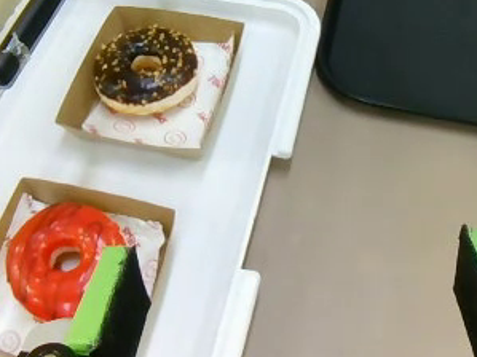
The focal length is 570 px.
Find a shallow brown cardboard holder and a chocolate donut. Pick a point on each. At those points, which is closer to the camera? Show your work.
Shallow brown cardboard holder: pixel (48, 192), depth ~ 42.8 cm
Chocolate donut: pixel (147, 69), depth ~ 49.2 cm
Comparison: 42.8 < 49.2
Closer: shallow brown cardboard holder
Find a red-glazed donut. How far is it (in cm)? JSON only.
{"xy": [66, 228], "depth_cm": 39.5}
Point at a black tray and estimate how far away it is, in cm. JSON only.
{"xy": [449, 19], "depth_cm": 58.0}
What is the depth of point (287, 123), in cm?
46.8
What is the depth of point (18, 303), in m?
0.39
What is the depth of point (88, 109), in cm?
49.2
